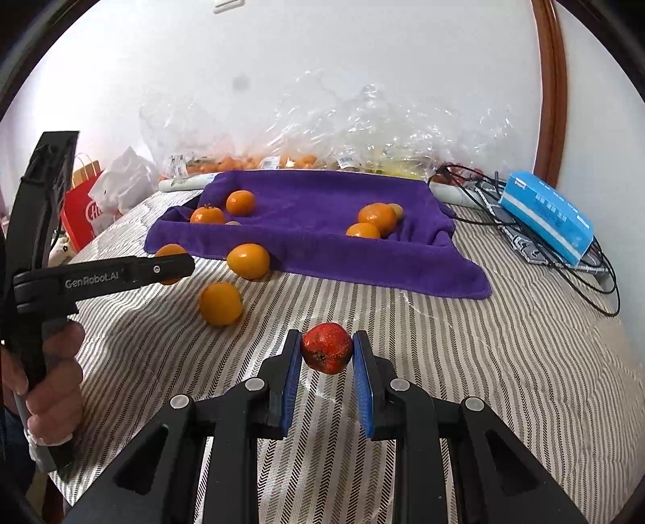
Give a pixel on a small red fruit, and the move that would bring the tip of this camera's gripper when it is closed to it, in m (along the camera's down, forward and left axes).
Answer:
(327, 353), offset (-0.001, -0.021, 0.001)

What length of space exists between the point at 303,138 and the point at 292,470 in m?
0.527

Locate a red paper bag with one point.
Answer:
[83,214]

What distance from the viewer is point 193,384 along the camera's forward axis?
137 mm

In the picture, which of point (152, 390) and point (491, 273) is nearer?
point (152, 390)

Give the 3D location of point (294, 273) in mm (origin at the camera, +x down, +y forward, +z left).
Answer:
(-1, 229, 30)

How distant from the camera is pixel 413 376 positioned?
0.141 meters

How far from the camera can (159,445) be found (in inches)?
1.88

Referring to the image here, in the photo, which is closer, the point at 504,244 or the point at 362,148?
the point at 504,244

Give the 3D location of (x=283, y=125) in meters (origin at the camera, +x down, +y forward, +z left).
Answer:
(-0.333, 0.481, 0.099)

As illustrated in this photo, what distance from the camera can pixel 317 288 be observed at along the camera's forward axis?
213mm

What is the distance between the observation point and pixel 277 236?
0.718 ft

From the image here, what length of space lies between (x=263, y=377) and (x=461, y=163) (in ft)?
1.546

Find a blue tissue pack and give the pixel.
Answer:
[546, 216]

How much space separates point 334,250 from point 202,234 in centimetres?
14.3

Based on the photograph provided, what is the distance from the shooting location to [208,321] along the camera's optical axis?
172 millimetres

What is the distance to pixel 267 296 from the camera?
8.07 inches

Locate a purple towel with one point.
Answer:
(306, 226)

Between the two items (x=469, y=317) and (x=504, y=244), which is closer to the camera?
(x=469, y=317)

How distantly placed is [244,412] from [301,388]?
0.268 ft

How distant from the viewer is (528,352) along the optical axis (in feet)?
0.475
